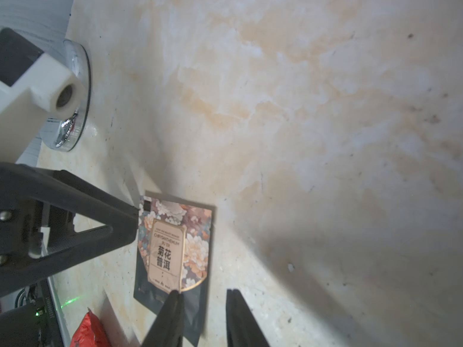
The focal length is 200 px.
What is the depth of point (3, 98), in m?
0.116
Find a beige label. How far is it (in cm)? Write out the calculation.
Location: (168, 234)
Endpoints: (163, 290), (168, 223)
Size in the image = √((168 − 163)² + (290 − 223)²) = 67 px
Actual size ≈ 5.2 cm
Depth = focal length × actual size / size in the image = 200 × 5.2 / 67 = 15.5 cm
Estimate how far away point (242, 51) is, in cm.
12.6
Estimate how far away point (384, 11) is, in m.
0.085
